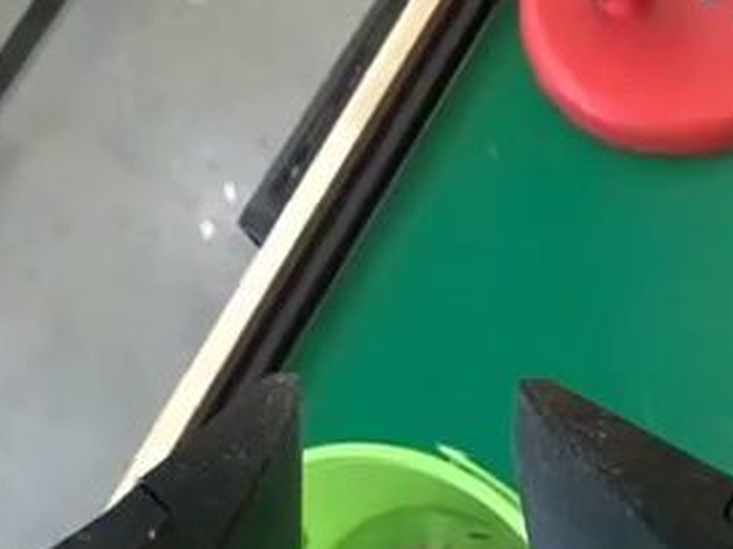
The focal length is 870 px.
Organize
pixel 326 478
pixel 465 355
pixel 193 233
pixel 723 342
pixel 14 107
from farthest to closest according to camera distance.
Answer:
pixel 14 107 → pixel 193 233 → pixel 465 355 → pixel 723 342 → pixel 326 478

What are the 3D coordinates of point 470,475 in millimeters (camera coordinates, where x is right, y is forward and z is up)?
(31, 267, -62)

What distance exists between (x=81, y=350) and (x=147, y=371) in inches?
5.17

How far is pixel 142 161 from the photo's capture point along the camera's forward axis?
1450 mm

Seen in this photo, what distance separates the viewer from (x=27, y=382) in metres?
1.40

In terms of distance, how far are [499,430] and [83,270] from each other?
117.5 cm

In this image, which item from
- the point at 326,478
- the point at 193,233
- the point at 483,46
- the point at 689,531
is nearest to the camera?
the point at 689,531

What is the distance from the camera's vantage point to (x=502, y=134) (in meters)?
0.41

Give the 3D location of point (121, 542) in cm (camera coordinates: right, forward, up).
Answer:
(-1.8, 6.4, -2.0)

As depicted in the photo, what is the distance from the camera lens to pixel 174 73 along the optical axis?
1.48 metres

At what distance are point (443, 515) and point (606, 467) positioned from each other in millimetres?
302

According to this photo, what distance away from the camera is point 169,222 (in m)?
1.41

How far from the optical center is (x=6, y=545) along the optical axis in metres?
1.34

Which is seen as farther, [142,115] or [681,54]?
[142,115]

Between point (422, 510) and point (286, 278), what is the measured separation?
123 millimetres

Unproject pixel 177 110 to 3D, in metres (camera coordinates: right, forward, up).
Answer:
(-0.324, 1.456, 0.279)

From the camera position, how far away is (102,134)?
1.49m

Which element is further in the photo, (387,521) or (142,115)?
(142,115)

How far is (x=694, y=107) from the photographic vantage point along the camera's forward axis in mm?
370

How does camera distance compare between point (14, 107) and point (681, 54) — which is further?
point (14, 107)

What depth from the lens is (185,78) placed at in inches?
57.83

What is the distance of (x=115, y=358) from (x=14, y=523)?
1.000 ft

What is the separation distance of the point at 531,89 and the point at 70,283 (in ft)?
3.83
